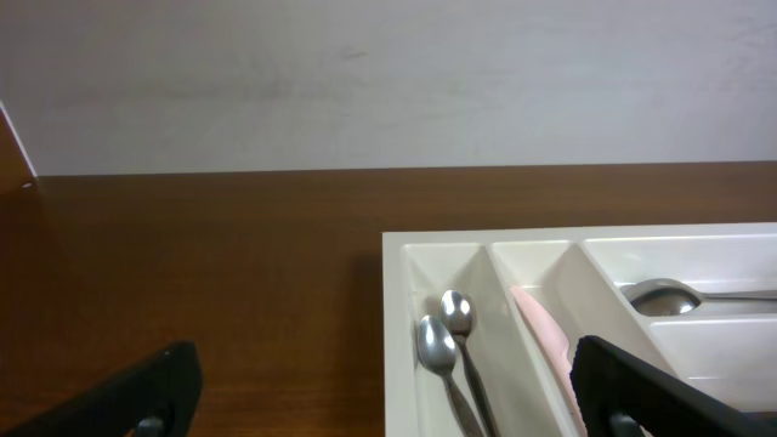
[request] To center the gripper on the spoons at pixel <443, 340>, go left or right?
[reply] Confirmed: right.
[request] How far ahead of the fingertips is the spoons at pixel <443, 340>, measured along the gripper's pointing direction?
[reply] Looks like 155 millimetres.
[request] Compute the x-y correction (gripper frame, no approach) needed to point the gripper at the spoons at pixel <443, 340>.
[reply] Move 40 millimetres right and 139 millimetres down.
